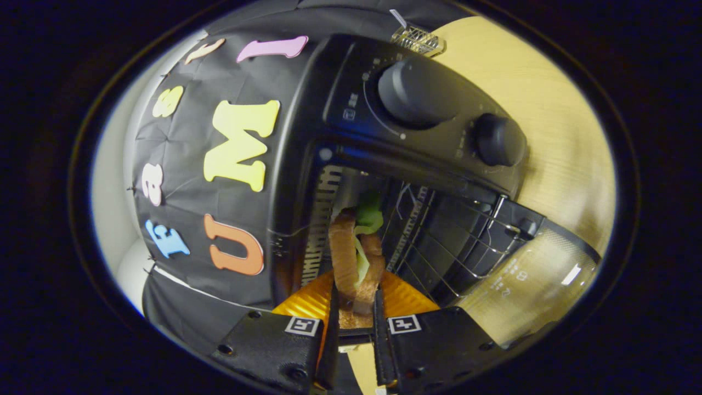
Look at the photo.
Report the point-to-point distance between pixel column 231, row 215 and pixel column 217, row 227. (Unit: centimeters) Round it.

Somewhere around 12 cm.

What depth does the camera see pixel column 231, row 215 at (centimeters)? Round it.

I'd say 59 cm.

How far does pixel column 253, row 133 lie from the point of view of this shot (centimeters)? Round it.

Somewhere near 51 cm.

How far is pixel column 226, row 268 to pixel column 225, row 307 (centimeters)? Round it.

It's about 37 cm.

